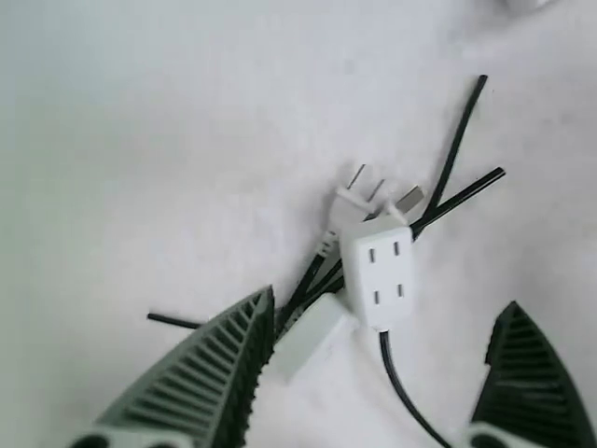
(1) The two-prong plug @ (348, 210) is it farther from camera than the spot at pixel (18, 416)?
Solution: no
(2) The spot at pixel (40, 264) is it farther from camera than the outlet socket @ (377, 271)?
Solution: yes
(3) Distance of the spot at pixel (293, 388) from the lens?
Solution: It's roughly 246 mm from the lens.
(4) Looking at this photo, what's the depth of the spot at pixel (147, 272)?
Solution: Roughly 245 mm from the viewpoint.
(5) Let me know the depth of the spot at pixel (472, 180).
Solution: It's roughly 222 mm from the lens.
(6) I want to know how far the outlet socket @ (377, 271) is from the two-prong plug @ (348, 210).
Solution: approx 43 mm
